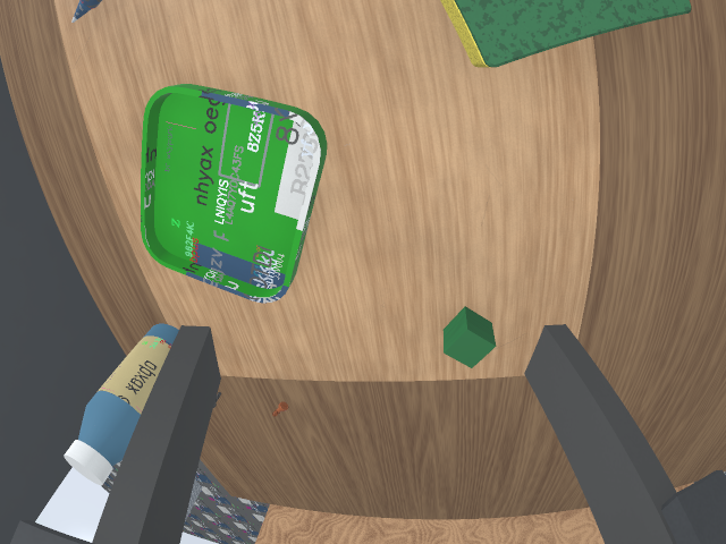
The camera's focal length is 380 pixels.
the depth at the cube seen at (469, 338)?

Around 18.7 centimeters.

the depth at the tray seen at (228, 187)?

Around 18.3 centimeters.

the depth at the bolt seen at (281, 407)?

Around 26.6 centimeters.

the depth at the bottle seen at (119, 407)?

Around 18.4 centimeters.

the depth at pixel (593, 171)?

Around 15.3 centimeters.

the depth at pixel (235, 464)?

Around 34.9 centimeters.

